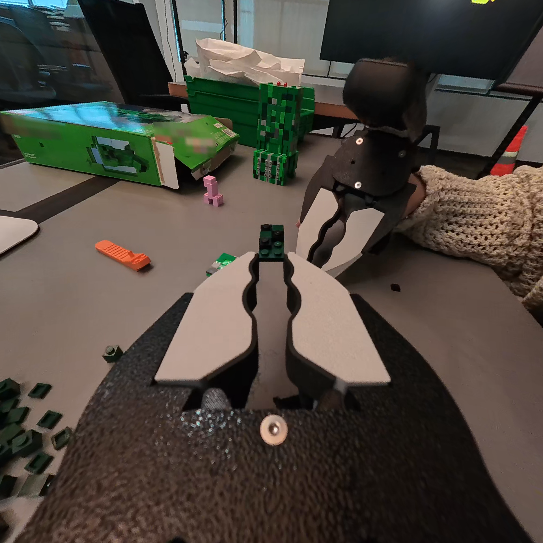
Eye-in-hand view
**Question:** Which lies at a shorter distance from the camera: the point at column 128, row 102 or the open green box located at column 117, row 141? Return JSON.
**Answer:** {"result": "open green box located at column 117, row 141"}

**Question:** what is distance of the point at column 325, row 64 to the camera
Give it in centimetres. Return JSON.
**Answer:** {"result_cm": 324.9}

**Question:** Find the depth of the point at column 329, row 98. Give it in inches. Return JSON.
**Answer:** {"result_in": 33.4}

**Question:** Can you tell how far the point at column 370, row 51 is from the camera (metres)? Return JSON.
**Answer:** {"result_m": 2.117}

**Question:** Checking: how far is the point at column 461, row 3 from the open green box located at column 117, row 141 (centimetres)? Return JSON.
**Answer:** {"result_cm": 307.8}

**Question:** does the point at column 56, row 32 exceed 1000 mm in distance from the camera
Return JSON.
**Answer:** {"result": true}

